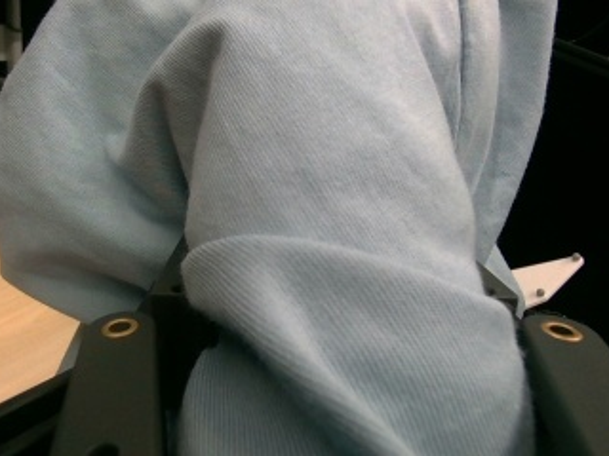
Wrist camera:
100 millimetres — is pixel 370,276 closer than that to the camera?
yes

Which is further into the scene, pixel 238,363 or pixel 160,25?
pixel 160,25

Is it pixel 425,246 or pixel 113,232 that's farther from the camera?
pixel 113,232

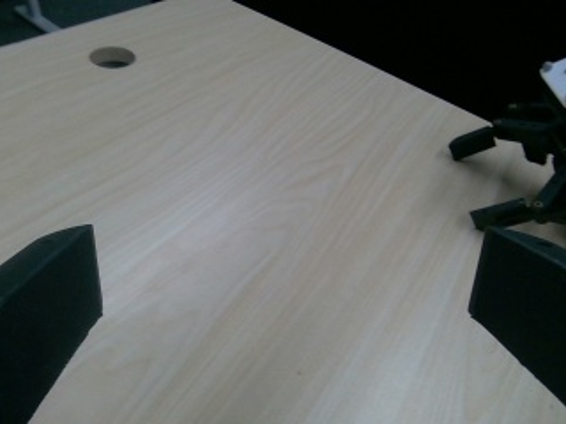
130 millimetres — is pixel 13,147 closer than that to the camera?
no

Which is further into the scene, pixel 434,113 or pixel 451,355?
pixel 434,113

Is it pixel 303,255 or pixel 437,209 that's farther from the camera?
pixel 437,209

